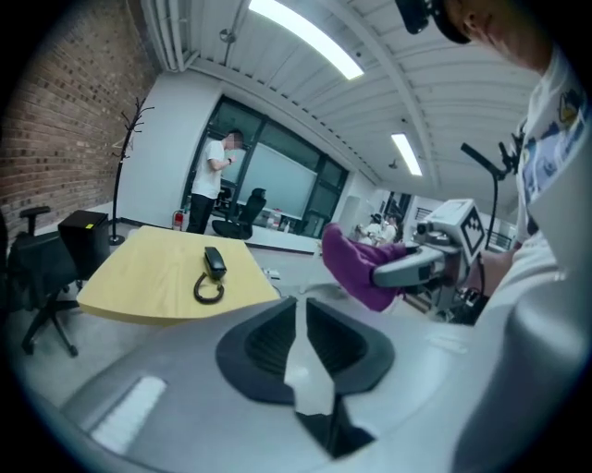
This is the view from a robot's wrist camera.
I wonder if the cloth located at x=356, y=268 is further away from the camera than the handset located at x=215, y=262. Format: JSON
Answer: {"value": false}
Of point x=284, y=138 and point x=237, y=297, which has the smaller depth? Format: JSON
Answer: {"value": "point x=237, y=297"}
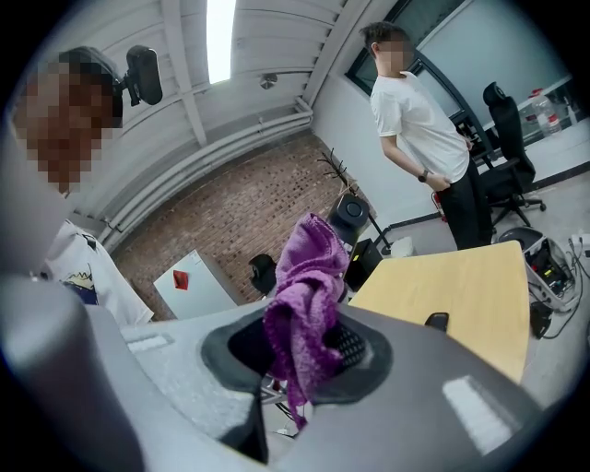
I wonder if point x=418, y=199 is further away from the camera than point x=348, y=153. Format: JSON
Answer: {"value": false}
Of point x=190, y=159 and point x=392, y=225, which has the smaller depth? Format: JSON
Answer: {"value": "point x=190, y=159"}
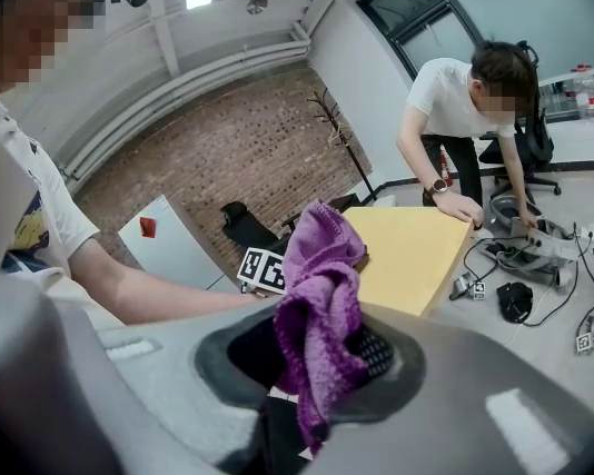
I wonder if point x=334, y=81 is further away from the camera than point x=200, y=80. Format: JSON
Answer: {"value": true}
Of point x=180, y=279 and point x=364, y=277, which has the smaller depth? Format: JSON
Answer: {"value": "point x=364, y=277"}
